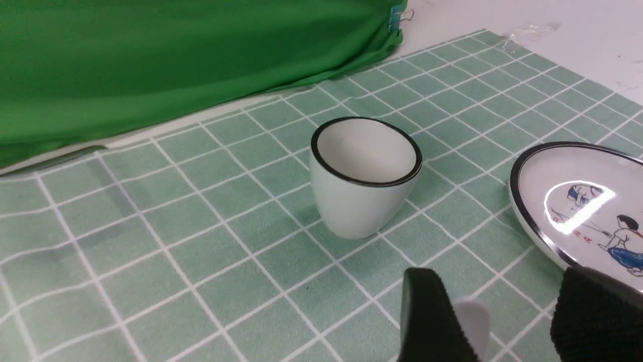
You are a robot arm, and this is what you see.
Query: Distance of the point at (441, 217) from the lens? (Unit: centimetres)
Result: 38.6
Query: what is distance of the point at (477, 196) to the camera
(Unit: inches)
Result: 16.1
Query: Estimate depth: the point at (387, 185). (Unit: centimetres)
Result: 29.2
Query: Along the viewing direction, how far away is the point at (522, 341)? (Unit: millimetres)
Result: 310
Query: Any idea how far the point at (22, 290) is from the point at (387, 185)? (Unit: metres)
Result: 0.239
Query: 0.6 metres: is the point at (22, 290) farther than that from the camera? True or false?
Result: false
